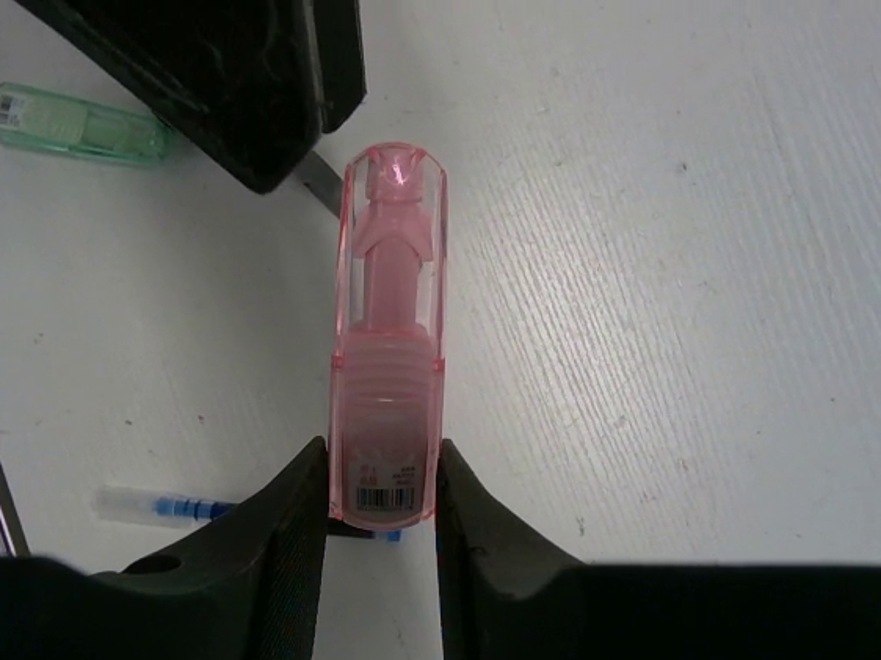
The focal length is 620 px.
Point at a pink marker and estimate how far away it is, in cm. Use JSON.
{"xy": [386, 408], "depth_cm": 13.1}
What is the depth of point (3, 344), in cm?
29.0
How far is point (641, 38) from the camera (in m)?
0.266
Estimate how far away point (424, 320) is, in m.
0.125
